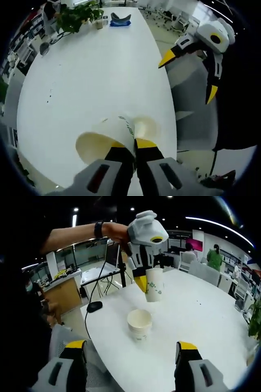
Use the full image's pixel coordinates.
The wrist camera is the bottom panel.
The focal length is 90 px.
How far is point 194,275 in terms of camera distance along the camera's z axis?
32.06 inches

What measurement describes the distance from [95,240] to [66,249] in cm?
203.8

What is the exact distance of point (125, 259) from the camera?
14.298 feet

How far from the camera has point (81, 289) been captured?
1.854 metres

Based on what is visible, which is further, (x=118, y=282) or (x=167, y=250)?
(x=167, y=250)

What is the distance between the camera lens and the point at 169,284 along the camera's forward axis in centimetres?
64.4

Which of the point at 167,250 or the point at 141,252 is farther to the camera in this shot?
the point at 167,250

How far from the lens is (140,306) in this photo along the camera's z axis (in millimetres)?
457

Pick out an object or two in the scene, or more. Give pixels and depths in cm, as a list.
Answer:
- white worktop [195,326]: 30.4 cm

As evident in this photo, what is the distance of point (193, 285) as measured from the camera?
62.1 centimetres

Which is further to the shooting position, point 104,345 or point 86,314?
point 86,314

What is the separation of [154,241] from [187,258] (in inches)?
71.51

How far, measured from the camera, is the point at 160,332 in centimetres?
31.8

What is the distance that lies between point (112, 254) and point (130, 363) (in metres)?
0.615

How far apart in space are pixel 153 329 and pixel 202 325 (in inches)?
10.36

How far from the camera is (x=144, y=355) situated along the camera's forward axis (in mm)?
248

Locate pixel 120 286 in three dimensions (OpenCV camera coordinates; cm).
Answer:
(-26.2, -33.8, 212.1)

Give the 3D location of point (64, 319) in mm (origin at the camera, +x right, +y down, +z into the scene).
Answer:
(-1378, 418, 1371)
